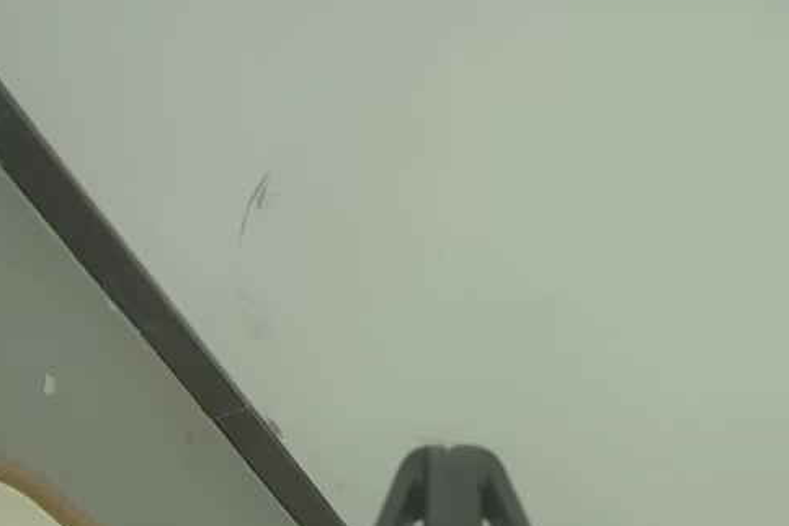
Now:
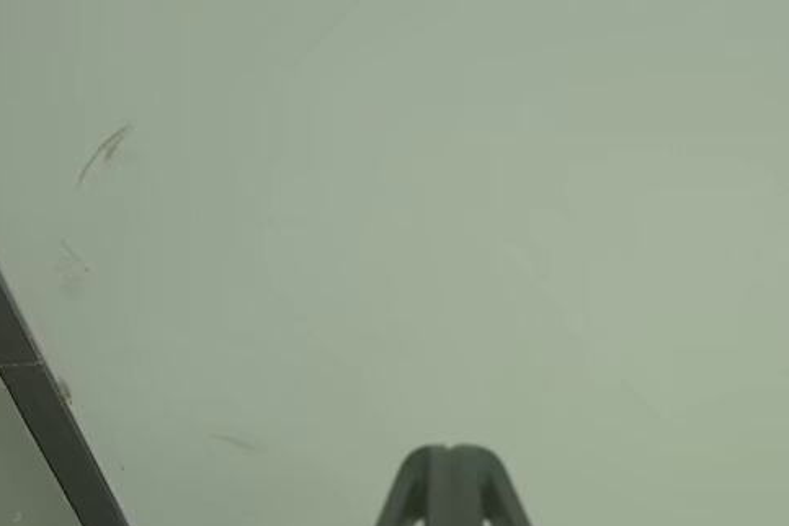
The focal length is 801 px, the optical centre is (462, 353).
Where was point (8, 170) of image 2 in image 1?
[180, 242]
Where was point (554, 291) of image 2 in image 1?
[707, 221]
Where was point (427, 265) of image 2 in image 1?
[572, 228]
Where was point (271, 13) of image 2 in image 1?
[367, 31]
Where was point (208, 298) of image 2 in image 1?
[376, 312]
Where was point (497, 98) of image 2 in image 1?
[600, 44]
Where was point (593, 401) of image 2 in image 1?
[777, 323]
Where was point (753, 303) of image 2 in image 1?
out of view
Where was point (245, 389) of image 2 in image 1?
[430, 390]
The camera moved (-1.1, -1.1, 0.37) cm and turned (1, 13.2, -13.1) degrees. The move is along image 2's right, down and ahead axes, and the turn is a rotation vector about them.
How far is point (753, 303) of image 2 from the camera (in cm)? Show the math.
Match in image 1: out of view, so can't triangulate
Depth ≈ 56.7 cm
